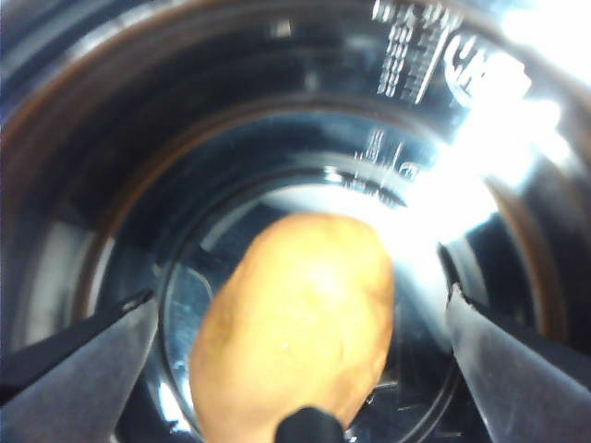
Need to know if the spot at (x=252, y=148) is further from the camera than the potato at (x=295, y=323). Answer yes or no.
yes

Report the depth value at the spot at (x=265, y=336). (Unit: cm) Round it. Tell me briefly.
Relative to the camera, the spot at (x=265, y=336) sits at a depth of 11 cm.

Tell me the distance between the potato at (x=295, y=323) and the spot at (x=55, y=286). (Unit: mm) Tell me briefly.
The 3D distance between the potato at (x=295, y=323) and the spot at (x=55, y=286) comes to 95 mm.

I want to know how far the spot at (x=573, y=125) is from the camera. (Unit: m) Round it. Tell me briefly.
The distance between the lens and the spot at (x=573, y=125) is 0.12 m.

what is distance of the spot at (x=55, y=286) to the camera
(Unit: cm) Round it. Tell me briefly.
Measured from the camera, the spot at (x=55, y=286) is 15 cm away.

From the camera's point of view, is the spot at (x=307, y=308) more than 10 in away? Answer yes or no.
no

